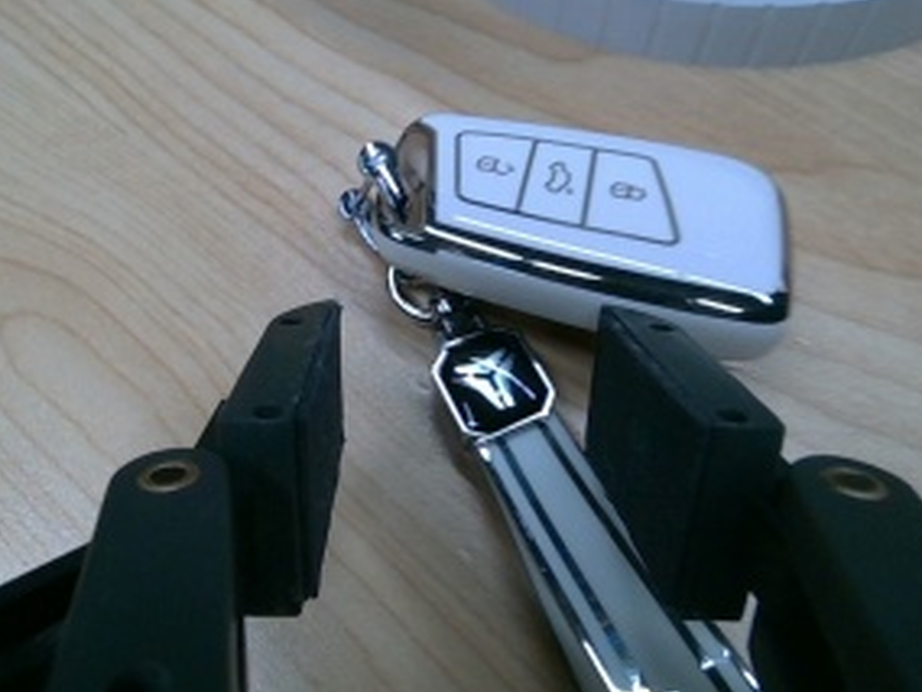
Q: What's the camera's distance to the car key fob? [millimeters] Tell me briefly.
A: 108 mm.
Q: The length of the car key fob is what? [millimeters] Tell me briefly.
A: 67 mm end to end.
